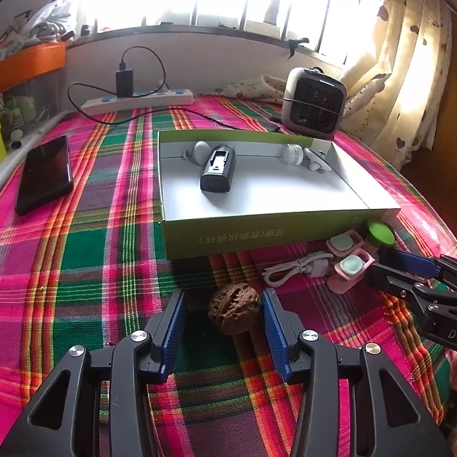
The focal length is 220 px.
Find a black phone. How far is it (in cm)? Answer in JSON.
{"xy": [44, 172], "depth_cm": 18.0}
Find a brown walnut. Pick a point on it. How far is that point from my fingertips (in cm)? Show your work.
Where the fingertips would meet: at (222, 295), depth ≈ 13.1 cm
Brown walnut: at (233, 308), depth ≈ 10.6 cm
Forward = object depth - fingertip depth = 10.6 - 13.1 = -2.5 cm
Right of the fingertips ≈ 0.5 cm
Down from the fingertips ≈ 0.0 cm
Straight-line distance = √(forward² + right² + down²) = √((-2.5)² + 0.5² + 0.0²) = 2.5 cm
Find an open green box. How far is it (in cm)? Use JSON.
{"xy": [259, 230], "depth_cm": 13.8}
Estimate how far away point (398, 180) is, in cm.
33.1
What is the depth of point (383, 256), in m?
0.172
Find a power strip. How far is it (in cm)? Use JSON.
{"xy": [139, 100], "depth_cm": 36.3}
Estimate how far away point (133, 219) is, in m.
0.164
